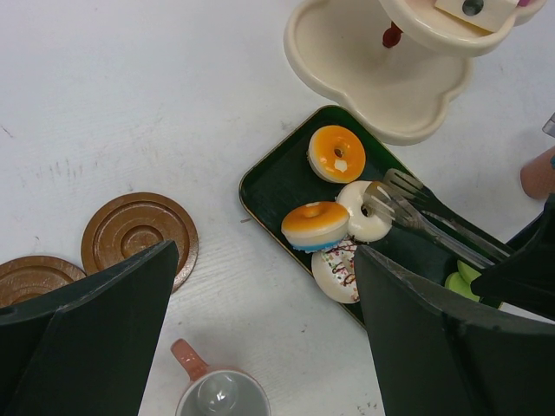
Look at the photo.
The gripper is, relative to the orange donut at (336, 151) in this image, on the left.
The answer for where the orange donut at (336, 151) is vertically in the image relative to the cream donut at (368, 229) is up.
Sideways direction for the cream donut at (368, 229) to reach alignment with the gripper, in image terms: left.
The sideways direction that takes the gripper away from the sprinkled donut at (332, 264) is left.
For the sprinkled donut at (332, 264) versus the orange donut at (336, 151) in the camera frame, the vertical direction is down.
